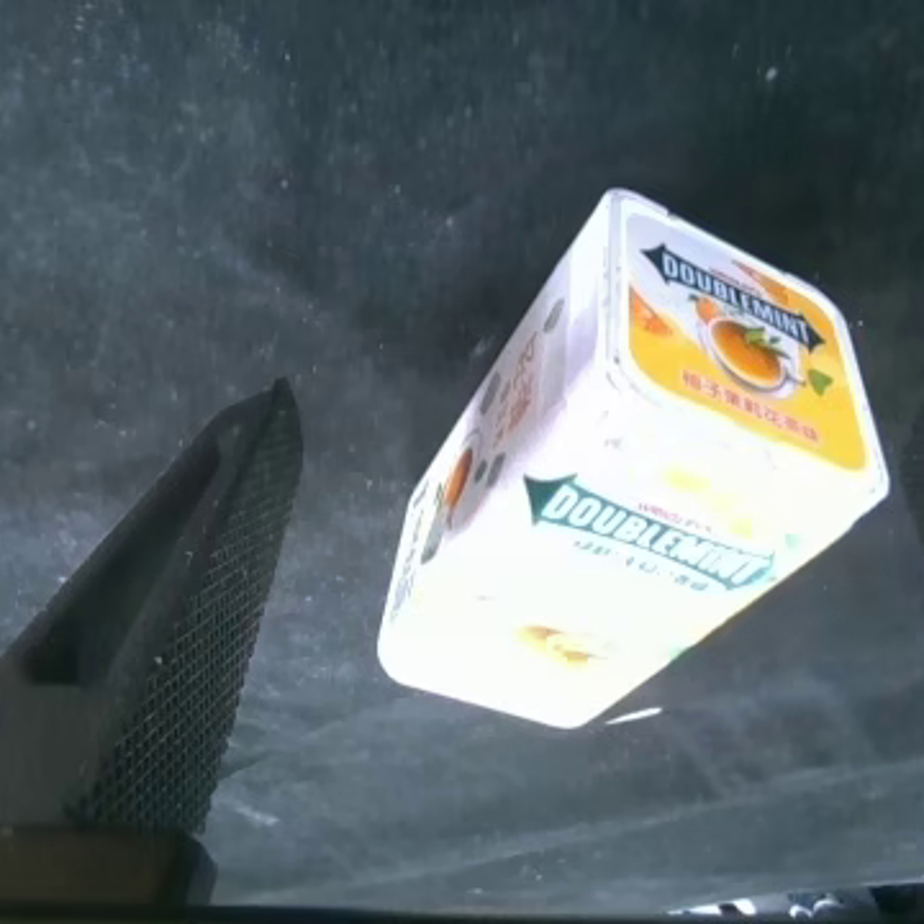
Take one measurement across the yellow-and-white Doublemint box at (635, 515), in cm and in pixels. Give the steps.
True span: about 8.3 cm
Edges: (512, 712), (786, 274)
Span in pixels = sqrt((786 - 512)^2 + (712 - 274)^2) = 517 px
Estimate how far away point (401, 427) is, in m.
0.148
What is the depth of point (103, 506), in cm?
17.3
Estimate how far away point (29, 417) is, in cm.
15.2
